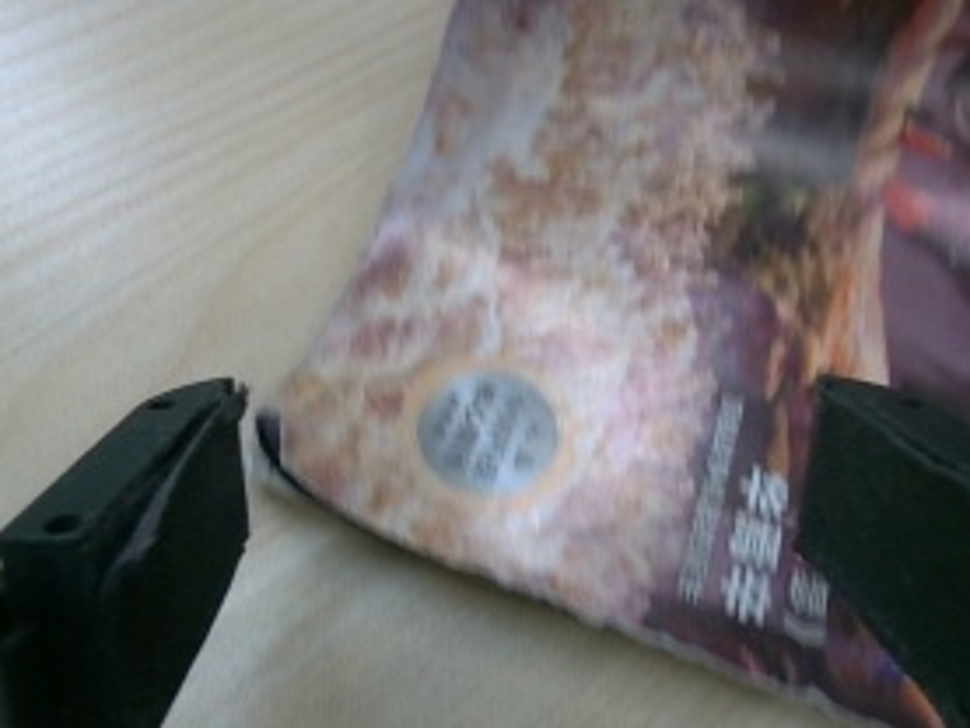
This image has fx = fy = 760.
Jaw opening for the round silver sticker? Best guess: 0.9 inches.
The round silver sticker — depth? 5.4 inches or so.
